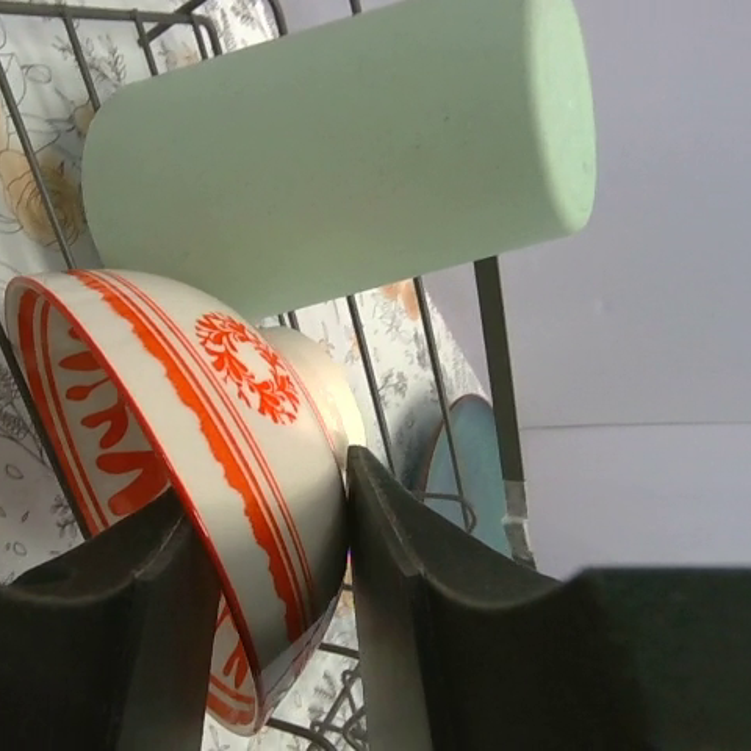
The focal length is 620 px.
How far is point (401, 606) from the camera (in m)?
0.069
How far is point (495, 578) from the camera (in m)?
0.073
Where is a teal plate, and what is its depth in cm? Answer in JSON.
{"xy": [471, 415], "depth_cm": 46.4}
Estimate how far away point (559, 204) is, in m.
0.144
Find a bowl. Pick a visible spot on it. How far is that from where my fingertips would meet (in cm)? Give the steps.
Where the fingertips would meet: pixel (287, 461), depth ≈ 14.9 cm
Bowl: pixel (158, 390), depth ≈ 9.9 cm
Ahead = object depth - fingertip depth = 9.9 - 14.9 = -5.0 cm
Right of the fingertips ≈ -2.0 cm
Down from the fingertips ≈ -1.8 cm
Total distance = √(ahead² + right² + down²) = √((-5.0)² + (-2.0)² + (-1.8)²) = 5.7 cm
